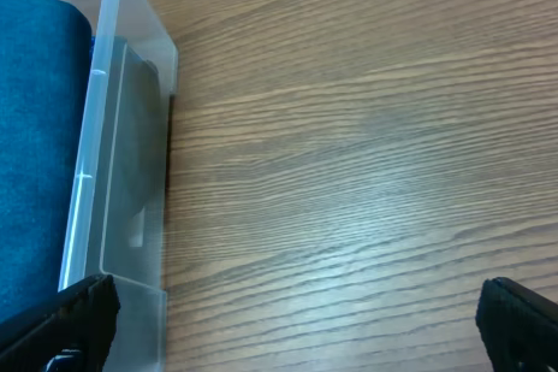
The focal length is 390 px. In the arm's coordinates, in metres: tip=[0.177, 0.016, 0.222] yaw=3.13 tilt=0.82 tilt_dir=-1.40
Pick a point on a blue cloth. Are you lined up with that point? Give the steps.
Blue cloth: pixel (3, 46)
Going straight down, the gripper lands at: (355, 303)
Error right in the image ≈ -0.244 m
Error up in the image ≈ 0.177 m
Image right, in the arm's axes = (cos(yaw), sin(yaw)) = (cos(3.13), sin(3.13)) = (-1.000, 0.012)
Image up, in the arm's axes = (-sin(yaw), cos(yaw)) = (-0.012, -1.000)
Move = error right * image right + error up * image up = -0.244 * (-1.000, 0.012) + 0.177 * (-0.012, -1.000) = (0.242, -0.180) m
New position = tip + move = (0.177, 0.016) + (0.242, -0.180) = (0.419, -0.164) m
Distance to move = sqrt(0.242^2 + (-0.180)^2) = 0.302 m
Lined up (within 0.02 m)? 0.302 >= 0.02, so no
